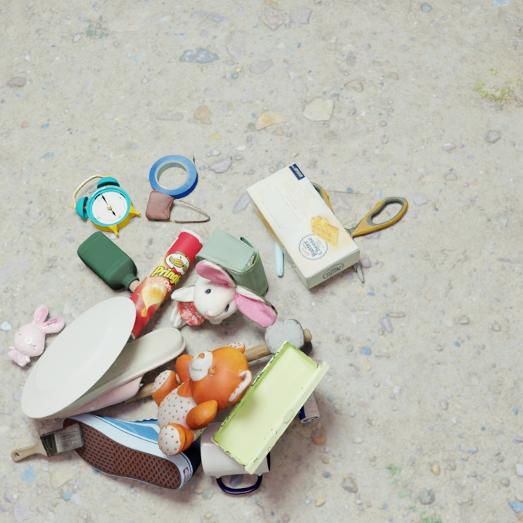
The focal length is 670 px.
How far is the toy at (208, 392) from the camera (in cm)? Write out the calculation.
Edge pixels: (158, 426), (244, 345)
Actual span across the line of sight ≈ 17.5 cm
Span in the image = √((244 - 158)² + (426 - 345)²) = 118 px
Depth = focal length × actual span / span in the image = 670 × 17.5 / 118 = 99.4 cm
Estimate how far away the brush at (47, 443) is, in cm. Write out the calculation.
Edge pixels: (11, 456), (82, 433)
Actual span across the line of sight ≈ 12.0 cm
Span in the image = √((82 - 11)² + (456 - 433)²) = 75 px
Depth = focal length × actual span / span in the image = 670 × 12.0 / 75 = 107.2 cm
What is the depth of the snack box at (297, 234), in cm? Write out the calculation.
Edge pixels: (272, 173), (338, 274)
Actual span across the line of sight ≈ 20.9 cm
Span in the image = √((338 - 272)² + (274 - 173)²) = 121 px
Depth = focal length × actual span / span in the image = 670 × 20.9 / 121 = 115.7 cm
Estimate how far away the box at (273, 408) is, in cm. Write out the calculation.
Edge pixels: (300, 349), (215, 476)
Actual span across the line of sight ≈ 21.9 cm
Span in the image = √((300 - 215)² + (476 - 349)²) = 153 px
Depth = focal length × actual span / span in the image = 670 × 21.9 / 153 = 95.9 cm
